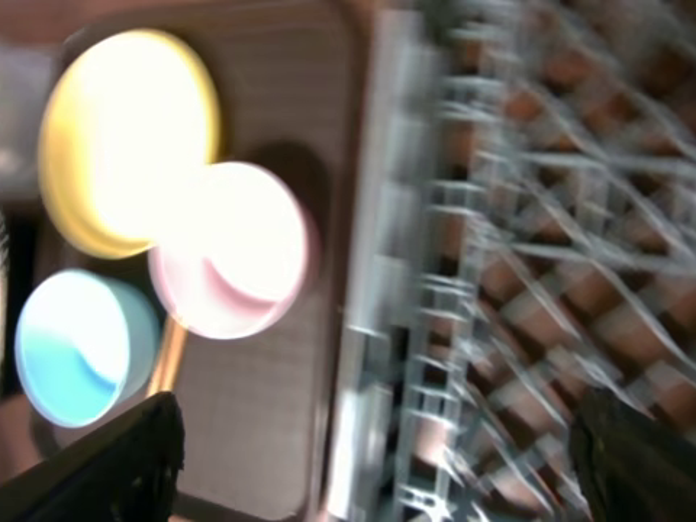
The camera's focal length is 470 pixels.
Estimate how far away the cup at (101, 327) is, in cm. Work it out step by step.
Actual span ≈ 12.1 cm
Opposite edges: (22, 385), (144, 297)
Span in the image = sqrt((144 - 22)^2 + (385 - 297)^2) = 150 px
Depth = focal length * actual span / span in the image = 470 * 12.1 / 150 = 37.9 cm
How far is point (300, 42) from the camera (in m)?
0.353
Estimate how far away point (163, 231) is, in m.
0.335
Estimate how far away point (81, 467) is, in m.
0.064
